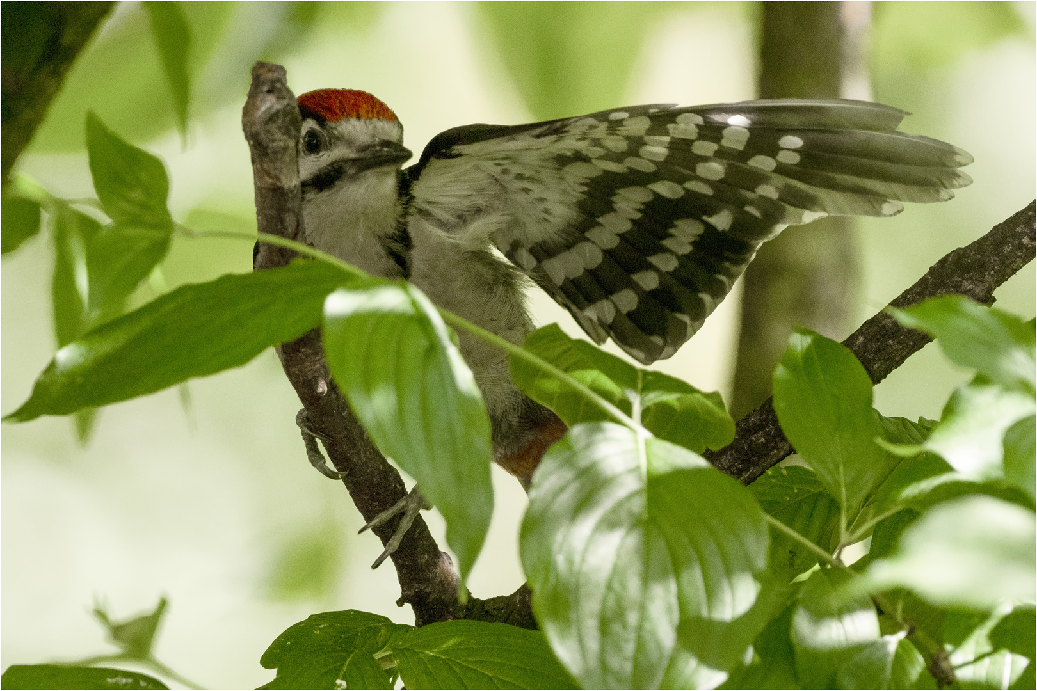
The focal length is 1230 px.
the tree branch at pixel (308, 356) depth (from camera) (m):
0.342
